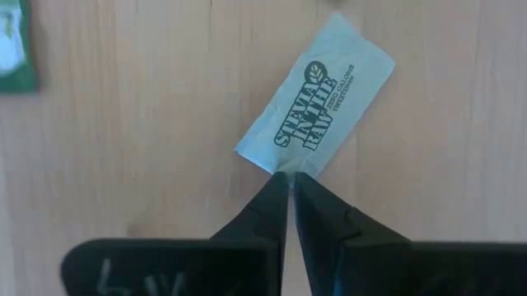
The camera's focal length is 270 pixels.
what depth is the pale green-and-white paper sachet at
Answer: 9.7 cm.
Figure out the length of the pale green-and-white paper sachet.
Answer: 5.9 cm.
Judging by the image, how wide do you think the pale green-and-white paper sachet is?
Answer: 3.0 cm.
